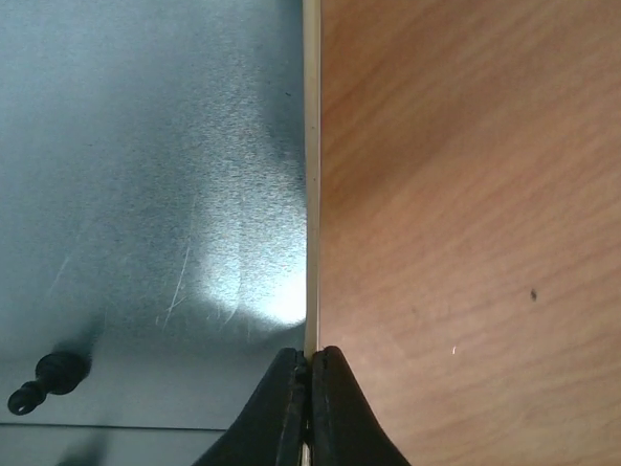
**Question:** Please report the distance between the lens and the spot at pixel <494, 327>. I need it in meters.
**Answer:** 0.144 m

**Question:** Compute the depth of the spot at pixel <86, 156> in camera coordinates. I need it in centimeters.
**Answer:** 13.3 cm

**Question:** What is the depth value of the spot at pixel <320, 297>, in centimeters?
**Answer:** 14.3 cm

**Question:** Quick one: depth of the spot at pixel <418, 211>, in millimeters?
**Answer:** 136 mm

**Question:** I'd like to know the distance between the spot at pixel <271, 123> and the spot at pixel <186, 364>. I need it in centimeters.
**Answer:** 9.1 cm

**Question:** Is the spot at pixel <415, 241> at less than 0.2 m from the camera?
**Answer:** yes

